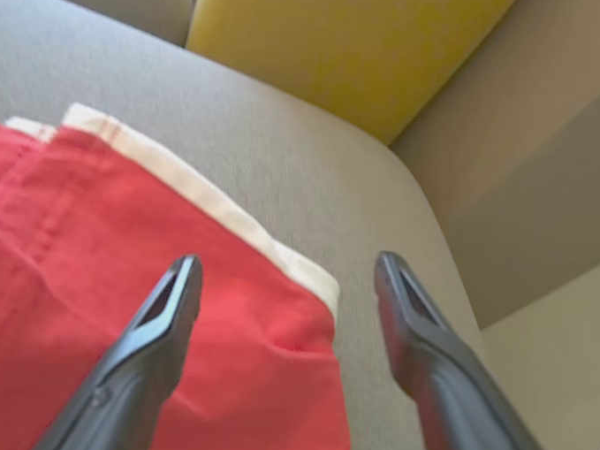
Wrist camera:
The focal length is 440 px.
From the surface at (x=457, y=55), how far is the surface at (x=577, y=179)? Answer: 18.3 centimeters
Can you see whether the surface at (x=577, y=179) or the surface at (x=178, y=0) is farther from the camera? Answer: The surface at (x=178, y=0)
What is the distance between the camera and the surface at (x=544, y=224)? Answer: 46.5 centimeters
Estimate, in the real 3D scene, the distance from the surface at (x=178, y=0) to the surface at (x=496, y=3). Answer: 40.2 centimeters
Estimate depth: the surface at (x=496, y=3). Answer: 45.3 centimeters
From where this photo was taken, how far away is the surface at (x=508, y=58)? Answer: 49.6 centimeters
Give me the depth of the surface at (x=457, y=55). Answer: 48.8 centimeters
